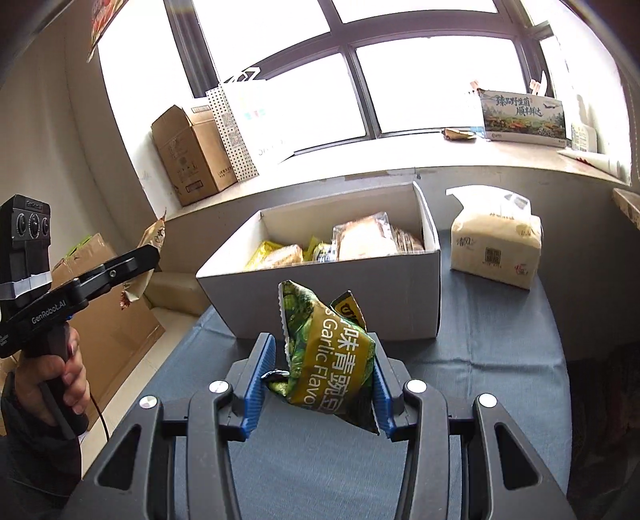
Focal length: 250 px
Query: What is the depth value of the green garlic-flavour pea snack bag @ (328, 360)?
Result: 8.9 cm
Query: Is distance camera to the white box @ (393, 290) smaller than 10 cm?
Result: no
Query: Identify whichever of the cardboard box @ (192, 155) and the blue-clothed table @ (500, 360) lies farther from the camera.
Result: the cardboard box
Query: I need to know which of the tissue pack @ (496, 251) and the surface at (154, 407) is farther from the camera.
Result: the tissue pack @ (496, 251)
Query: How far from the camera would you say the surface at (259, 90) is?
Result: 79.6 cm
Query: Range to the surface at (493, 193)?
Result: 24.0 cm
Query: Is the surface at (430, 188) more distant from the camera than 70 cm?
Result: no
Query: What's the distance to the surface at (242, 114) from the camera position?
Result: 73.5 cm
